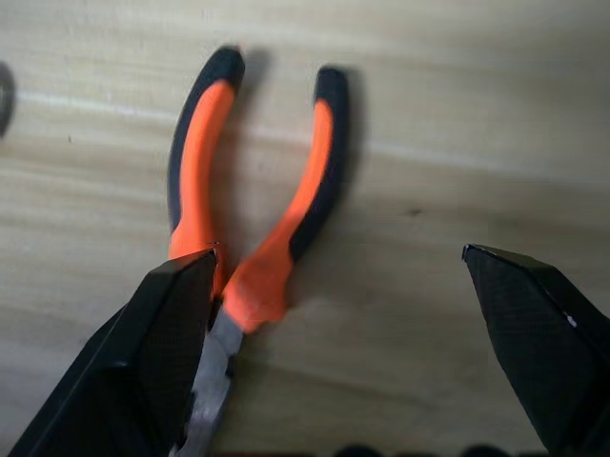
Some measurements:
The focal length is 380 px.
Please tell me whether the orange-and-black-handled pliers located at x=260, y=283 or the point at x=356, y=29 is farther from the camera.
The point at x=356, y=29 sits farther back.

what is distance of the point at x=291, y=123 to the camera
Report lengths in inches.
Its depth is about 5.5 in.

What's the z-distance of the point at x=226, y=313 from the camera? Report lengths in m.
I'd say 0.119 m.

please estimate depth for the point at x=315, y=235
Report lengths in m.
About 0.130 m from the camera.

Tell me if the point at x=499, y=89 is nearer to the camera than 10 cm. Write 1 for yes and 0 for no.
0

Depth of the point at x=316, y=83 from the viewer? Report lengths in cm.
It's roughly 13.7 cm from the lens.

